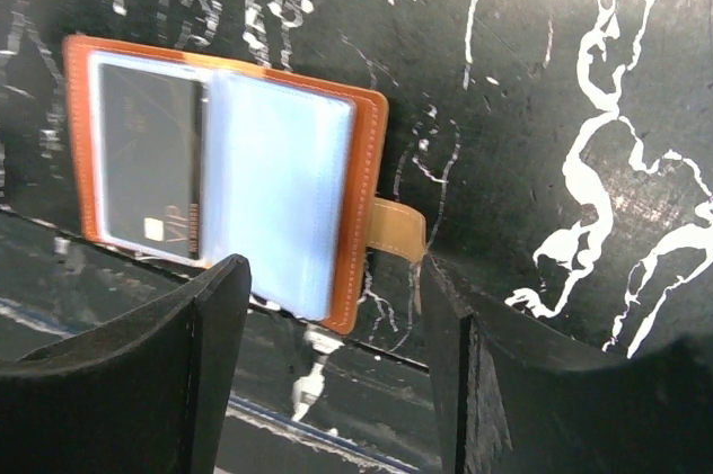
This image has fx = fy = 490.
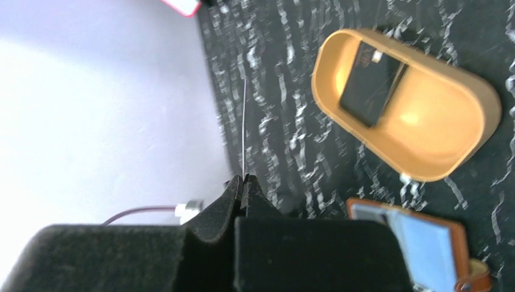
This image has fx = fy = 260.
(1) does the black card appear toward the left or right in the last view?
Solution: right
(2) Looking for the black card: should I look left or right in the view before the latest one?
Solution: left
